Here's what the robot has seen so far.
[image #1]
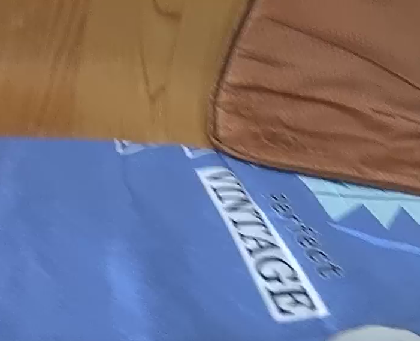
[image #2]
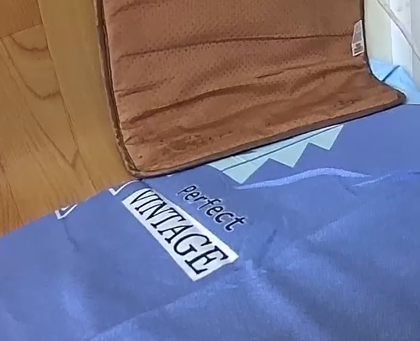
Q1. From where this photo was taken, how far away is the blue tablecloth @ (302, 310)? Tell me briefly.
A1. Estimated at 23.3 cm.

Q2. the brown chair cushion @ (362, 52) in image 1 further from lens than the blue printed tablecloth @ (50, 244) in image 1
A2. yes

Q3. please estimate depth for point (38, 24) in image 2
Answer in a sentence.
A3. It's roughly 44.4 cm from the lens.

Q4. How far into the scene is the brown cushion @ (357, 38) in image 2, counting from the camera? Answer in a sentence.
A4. I'd estimate 61.5 cm.

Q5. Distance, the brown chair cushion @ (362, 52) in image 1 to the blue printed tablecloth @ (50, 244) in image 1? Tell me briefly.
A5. 36.7 cm or so.

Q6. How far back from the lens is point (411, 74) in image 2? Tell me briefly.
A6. About 65.6 cm from the camera.

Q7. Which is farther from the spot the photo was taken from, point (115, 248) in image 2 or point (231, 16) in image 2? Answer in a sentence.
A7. I think point (231, 16) in image 2.

